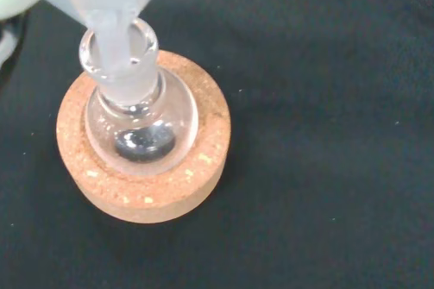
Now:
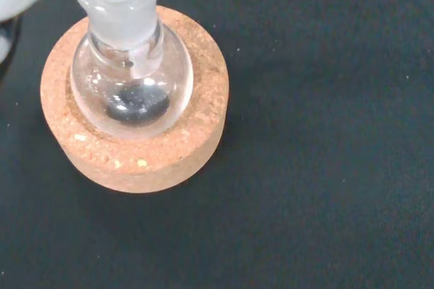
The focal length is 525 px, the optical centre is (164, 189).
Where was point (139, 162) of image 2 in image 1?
[145, 199]
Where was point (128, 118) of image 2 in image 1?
[137, 157]
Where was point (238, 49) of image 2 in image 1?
[240, 90]
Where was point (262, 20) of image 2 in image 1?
[264, 63]
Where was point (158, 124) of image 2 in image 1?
[164, 163]
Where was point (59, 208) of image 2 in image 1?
[69, 235]
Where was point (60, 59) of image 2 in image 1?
[76, 99]
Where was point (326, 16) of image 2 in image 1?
[324, 62]
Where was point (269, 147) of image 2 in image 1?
[266, 184]
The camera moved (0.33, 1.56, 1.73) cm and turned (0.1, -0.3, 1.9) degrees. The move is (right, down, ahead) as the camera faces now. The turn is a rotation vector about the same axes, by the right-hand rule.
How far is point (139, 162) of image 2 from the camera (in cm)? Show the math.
Match in image 1: (145, 199)
Lens distortion: small
With the camera's turn undone = (145, 199) rotated by (-0.1, 0.3, -1.9) degrees = (148, 200)
Parallax in y = 200 - 162 = 38 px
Pixels from centre = 200 - 189 = 11 px
Depth = (focal length × move down - pixels from centre × move ahead) / parallax = (525 × 1.56 - 11 × 1.73) / 38 = (819 - 19.03) / 38 = 799.97 / 38 = 21.1 cm
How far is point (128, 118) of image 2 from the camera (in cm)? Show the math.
Match in image 1: (137, 157)
Lens distortion: small
With the camera's turn undone = (137, 157) rotated by (-0.1, 0.3, -1.9) degrees = (139, 159)
Parallax in y = 159 - 118 = 41 px
Pixels from centre = 159 - 189 = -30 px
Depth = (focal length × move down - pixels from centre × move ahead) / parallax = (525 × 1.56 - (-30) × 1.73) / 41 = (819 - (-51.9)) / 41 = 870.9 / 41 = 21.2 cm
